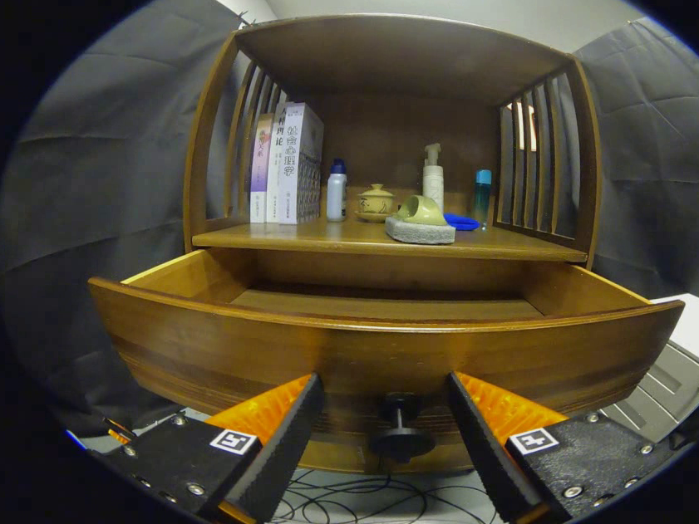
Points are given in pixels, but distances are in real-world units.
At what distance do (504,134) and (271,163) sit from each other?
528 millimetres

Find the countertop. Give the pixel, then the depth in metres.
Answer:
[344, 239], 0.318 metres

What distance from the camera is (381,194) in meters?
0.496

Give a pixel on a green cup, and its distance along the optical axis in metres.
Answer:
(422, 210), 0.304 metres

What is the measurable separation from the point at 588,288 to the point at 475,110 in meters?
0.560

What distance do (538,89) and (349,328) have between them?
22.77 inches

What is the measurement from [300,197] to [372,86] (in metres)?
0.359

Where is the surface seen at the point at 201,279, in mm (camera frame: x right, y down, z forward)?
(-193, 25, 316)

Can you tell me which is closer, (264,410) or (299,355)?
(264,410)

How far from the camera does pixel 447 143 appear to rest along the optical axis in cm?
56.1

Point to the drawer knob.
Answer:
(401, 433)

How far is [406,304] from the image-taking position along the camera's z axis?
396 mm

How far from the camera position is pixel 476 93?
45.4 cm

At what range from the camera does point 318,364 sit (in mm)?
139

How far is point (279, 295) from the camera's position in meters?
0.425

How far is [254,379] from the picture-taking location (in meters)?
0.149

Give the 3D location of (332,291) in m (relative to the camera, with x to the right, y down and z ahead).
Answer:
(-0.028, 0.055, 0.450)

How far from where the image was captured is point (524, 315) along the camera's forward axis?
336 millimetres

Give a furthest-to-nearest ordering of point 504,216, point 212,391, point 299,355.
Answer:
point 504,216
point 212,391
point 299,355

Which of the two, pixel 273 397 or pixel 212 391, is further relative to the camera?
pixel 212 391
